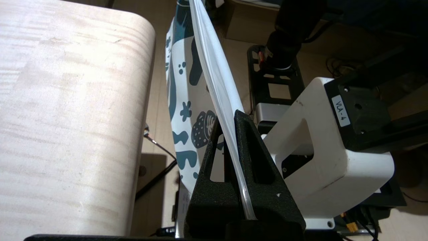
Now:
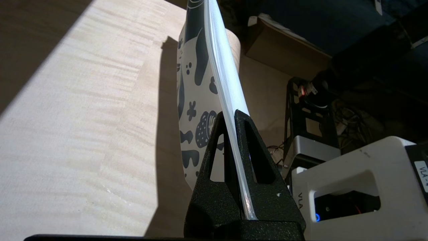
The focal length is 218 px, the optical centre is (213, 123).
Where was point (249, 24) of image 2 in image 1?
[217, 5]
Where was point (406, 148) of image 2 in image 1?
[324, 86]
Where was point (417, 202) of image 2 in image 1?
[335, 139]
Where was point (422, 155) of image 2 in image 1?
[338, 89]
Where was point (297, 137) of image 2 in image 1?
[259, 104]
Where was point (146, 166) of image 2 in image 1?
[19, 158]
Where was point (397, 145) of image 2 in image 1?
[319, 86]
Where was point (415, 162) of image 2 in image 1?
[332, 99]
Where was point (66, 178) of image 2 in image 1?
out of view
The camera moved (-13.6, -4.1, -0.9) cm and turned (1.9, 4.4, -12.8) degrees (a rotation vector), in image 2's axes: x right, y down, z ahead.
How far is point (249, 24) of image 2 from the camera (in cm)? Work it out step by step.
In image 1: (217, 5)
Lens distortion: small
Without the rotation = (217, 5) rotated by (-1.9, -4.4, 12.8) degrees = (225, 16)
Shift in x = 225 - 249 = -24 px
Pixels from centre = 225 - 213 = 12 px
Depth = (focal length * move right - pixels from centre * move ahead) / shift = (218 * (-13.6) - 12 * (-0.9)) / (-24) = (-2964.8 - (-10.8)) / (-24) = -2954 / (-24) = 123.1 cm
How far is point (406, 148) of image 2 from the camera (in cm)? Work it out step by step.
In image 1: (324, 86)
Lens distortion: small
Without the rotation = (324, 86) rotated by (-1.9, -4.4, 12.8) degrees = (308, 117)
Shift in x = 308 - 406 = -98 px
Pixels from centre = 308 - 213 = 95 px
Depth = (focal length * move right - pixels from centre * move ahead) / shift = (218 * (-13.6) - 95 * (-0.9)) / (-98) = (-2964.8 - (-85.5)) / (-98) = -2879.3 / (-98) = 29.4 cm
